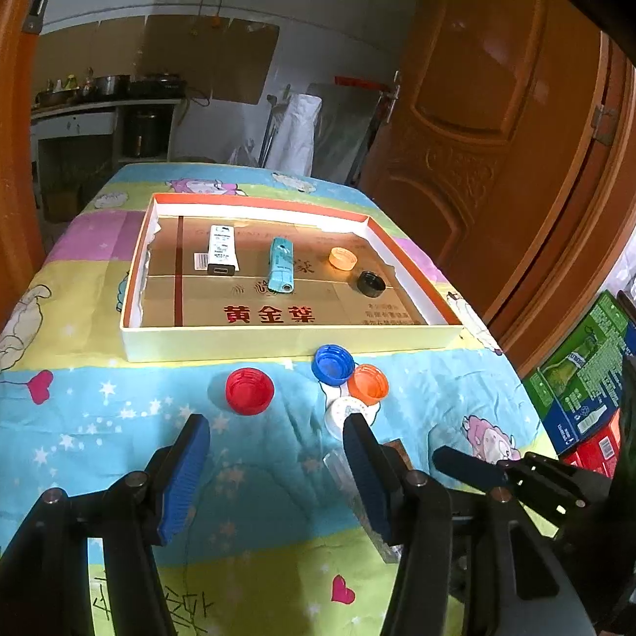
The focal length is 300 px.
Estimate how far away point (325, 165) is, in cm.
152.1
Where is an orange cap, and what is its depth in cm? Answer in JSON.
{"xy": [367, 383], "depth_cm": 21.3}
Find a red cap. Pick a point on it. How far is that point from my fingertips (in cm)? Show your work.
Where the fingertips would meet: pixel (277, 419), depth ≈ 13.1 cm
Red cap: pixel (247, 387), depth ≈ 19.0 cm
Forward = object depth − fingertip depth = 19.0 − 13.1 = 5.9 cm
Right of the fingertips ≈ -1.9 cm
Down from the fingertips ≈ -0.5 cm
Total distance = √(forward² + right² + down²) = √(5.9² + (-1.9)² + (-0.5)²) = 6.2 cm
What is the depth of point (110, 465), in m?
0.137
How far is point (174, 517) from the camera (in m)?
0.071
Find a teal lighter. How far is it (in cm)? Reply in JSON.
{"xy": [280, 277], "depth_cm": 26.1}
